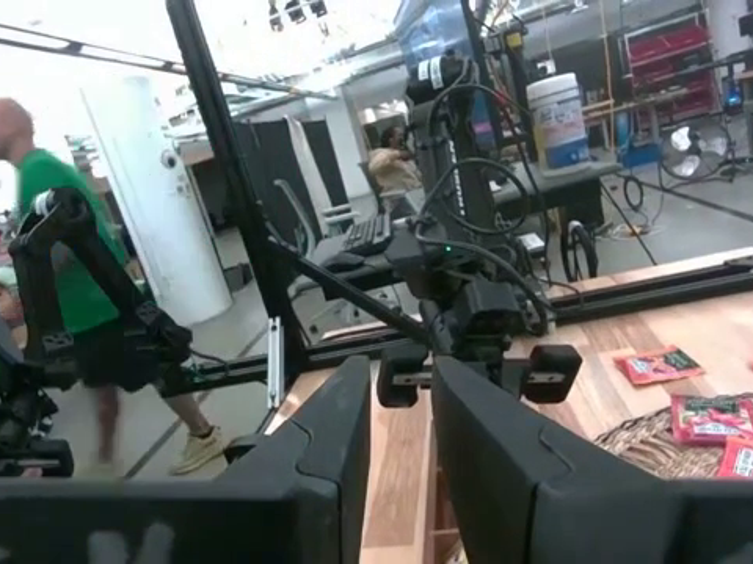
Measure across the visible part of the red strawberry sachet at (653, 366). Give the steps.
Physical size ≈ 7.7 cm
Endpoints: (623, 373), (693, 359)
Apparent size = √((693 - 623)² + (373 - 359)²) = 71 px
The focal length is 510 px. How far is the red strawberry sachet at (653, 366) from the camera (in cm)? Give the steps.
Distance = focal length × physical size / apparent size = 510 × 7.7 / 71 = 55.3 cm
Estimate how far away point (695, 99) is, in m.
4.51
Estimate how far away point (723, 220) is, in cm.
342.1
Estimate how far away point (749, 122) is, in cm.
427.0
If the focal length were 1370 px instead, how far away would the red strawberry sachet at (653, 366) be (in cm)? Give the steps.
Distance = focal length × physical size / apparent size = 1370 × 7.7 / 71 = 148.6 cm
